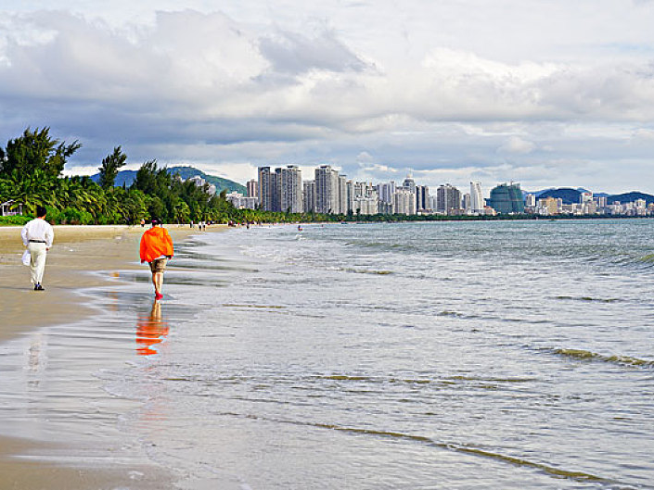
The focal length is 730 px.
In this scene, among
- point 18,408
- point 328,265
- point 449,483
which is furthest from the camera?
point 328,265

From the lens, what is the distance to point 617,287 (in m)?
20.2

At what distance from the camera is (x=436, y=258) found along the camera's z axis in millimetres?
36414

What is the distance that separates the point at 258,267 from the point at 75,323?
17093mm

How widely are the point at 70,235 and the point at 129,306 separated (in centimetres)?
5814

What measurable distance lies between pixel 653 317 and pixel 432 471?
998 centimetres

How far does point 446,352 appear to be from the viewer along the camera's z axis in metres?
9.38

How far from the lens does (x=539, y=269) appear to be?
28745 millimetres

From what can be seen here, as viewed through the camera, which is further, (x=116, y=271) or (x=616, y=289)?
(x=116, y=271)

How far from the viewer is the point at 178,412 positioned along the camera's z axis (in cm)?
595

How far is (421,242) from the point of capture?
65338 millimetres

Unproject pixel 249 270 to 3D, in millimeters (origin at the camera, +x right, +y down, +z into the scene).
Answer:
(-2784, 896, 26231)

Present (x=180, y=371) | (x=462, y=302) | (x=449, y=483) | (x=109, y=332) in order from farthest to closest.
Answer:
(x=462, y=302) > (x=109, y=332) > (x=180, y=371) > (x=449, y=483)

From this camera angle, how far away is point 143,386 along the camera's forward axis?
690 centimetres

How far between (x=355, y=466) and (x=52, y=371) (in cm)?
397

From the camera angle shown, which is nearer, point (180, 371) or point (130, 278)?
point (180, 371)

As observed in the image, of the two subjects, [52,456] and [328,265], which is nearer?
[52,456]

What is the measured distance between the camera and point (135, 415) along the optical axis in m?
5.77

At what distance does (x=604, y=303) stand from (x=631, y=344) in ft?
19.7

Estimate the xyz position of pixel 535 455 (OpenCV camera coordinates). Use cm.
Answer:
(144, 145, 504)

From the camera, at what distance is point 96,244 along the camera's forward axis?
50.2m

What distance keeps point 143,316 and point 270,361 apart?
4623 mm

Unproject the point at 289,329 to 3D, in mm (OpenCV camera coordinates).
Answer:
(-571, 1299, 11292)
